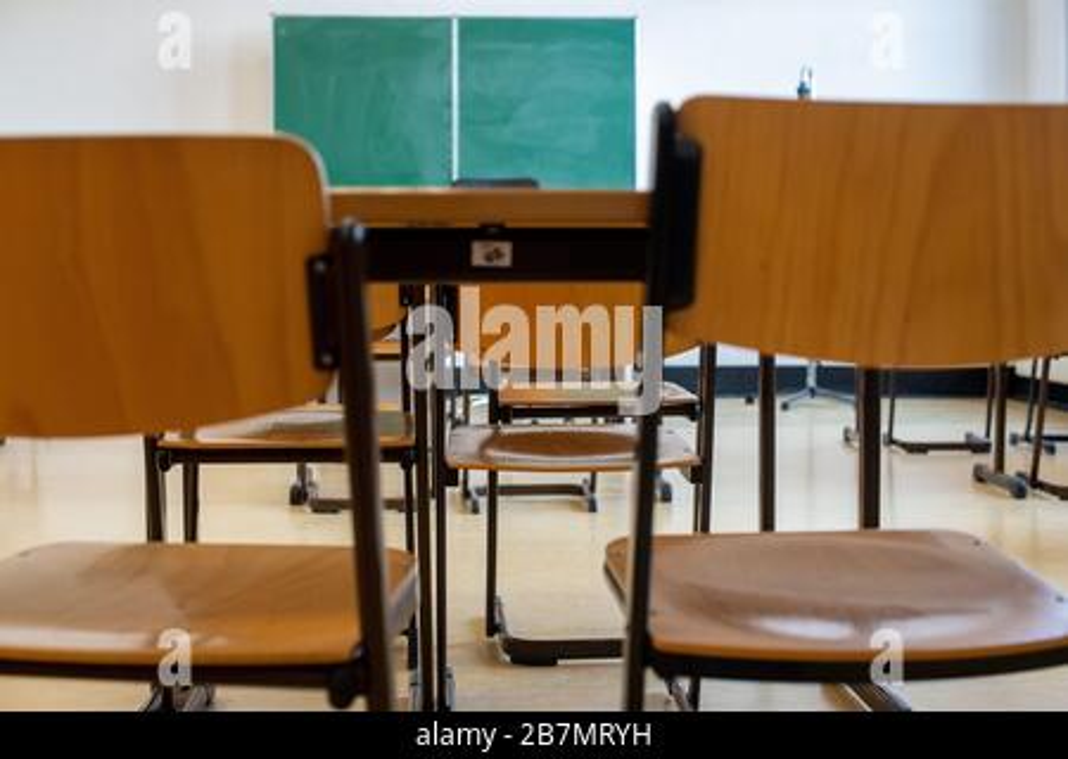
What's the distance from my viewpoint to the wooden chair near 556,435? Measure in meters. A rough figure will do. Just the number.
2.6

The chair seat near 558,449 is how far from the camera? Measure in meters. A rough figure will do. Just the number.
2.5

i need the depth for point 259,179
Measure in meters. A rough figure will do. Just the number.
1.5

What's the depth of point 17,169 in this frame? Measure in meters. A rough figure will do. Just the number.
1.5

Please verify whether the lens is less than 0.75 metres from point 855,314.
No.

depth from camera for point 831,138
Measure in meters. A rough figure will do. Just the number.
1.5

